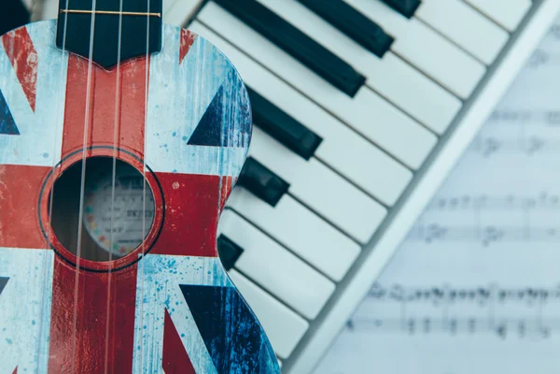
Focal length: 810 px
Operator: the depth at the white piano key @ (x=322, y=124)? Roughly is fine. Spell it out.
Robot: four hundred seventeen millimetres
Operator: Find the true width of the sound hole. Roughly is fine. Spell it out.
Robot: fifty millimetres
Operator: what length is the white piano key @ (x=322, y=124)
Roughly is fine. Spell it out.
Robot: one hundred thirty-eight millimetres
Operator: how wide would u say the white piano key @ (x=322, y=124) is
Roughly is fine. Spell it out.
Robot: twenty-two millimetres
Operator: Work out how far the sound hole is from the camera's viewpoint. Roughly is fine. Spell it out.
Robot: three hundred ninety-nine millimetres
